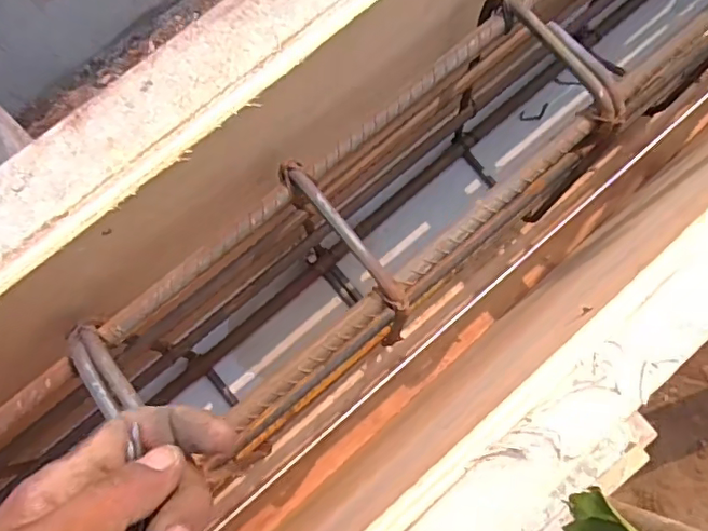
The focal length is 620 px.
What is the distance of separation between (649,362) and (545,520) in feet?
3.17

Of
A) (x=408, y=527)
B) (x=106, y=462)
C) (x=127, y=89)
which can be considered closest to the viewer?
(x=106, y=462)

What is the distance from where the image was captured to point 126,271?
362 millimetres

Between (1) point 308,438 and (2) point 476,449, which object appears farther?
(1) point 308,438

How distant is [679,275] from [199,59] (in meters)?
0.25

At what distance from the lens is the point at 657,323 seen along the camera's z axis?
0.920 feet

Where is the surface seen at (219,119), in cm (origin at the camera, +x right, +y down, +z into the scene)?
(-6.3, -6.9, 29.4)

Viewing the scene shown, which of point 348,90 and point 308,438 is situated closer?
point 348,90

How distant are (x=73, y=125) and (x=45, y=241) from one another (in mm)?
55

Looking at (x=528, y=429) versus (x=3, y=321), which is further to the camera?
(x=3, y=321)

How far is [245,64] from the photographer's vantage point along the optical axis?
0.986 ft

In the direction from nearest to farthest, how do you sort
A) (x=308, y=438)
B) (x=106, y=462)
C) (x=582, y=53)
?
(x=106, y=462) < (x=582, y=53) < (x=308, y=438)

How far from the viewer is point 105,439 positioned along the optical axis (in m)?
0.23

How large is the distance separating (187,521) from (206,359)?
1.089ft

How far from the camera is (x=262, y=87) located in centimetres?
29.8

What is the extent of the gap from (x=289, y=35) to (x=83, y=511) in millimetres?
222

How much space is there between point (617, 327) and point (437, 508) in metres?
0.12

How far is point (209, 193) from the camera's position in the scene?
35.5cm

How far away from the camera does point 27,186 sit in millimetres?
289

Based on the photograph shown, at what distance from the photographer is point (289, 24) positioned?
0.30 meters

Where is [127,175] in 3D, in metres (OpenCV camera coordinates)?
(-0.104, -0.042, 0.290)

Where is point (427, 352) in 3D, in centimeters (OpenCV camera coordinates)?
(7.0, 8.1, 57.8)

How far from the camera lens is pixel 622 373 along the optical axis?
27.5 centimetres
